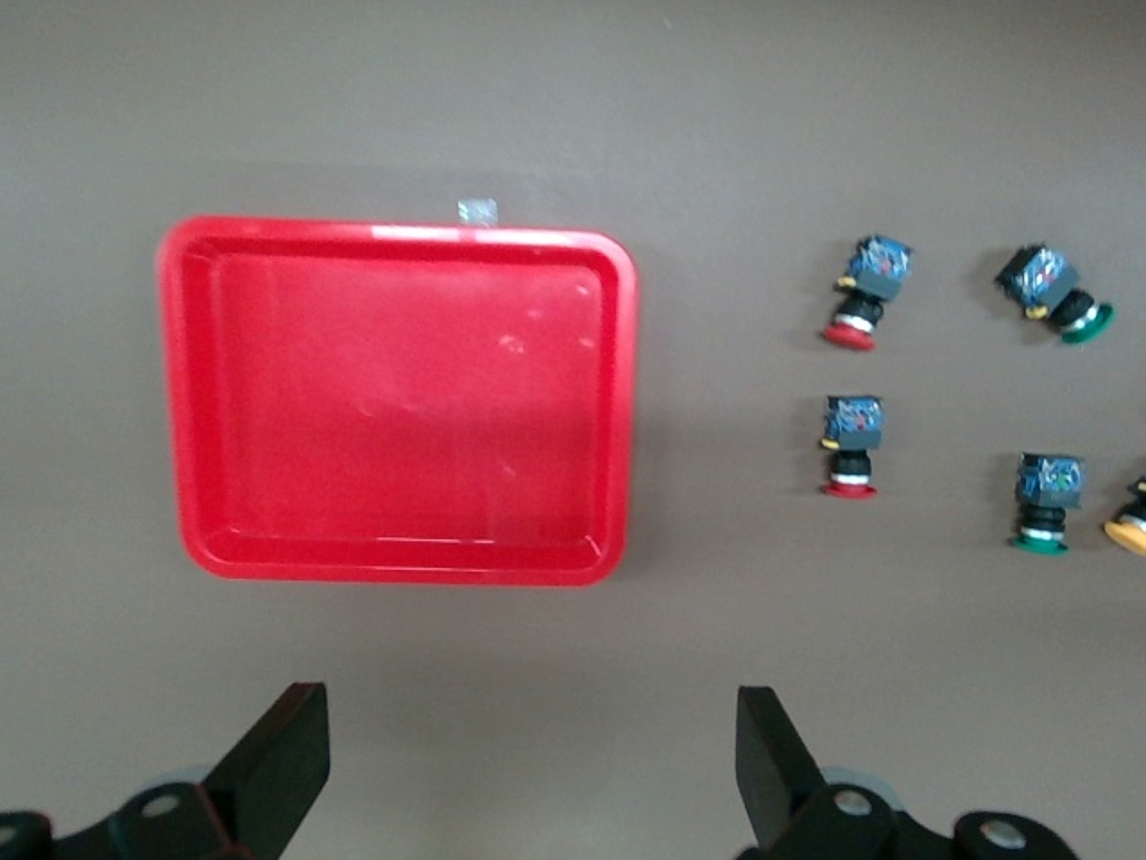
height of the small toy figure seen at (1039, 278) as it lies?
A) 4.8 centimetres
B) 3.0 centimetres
B
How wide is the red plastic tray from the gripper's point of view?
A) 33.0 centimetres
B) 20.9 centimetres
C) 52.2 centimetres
A
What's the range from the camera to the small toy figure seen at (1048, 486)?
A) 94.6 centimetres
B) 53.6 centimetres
B
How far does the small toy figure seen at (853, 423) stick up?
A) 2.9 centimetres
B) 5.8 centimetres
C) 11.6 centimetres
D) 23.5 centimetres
A
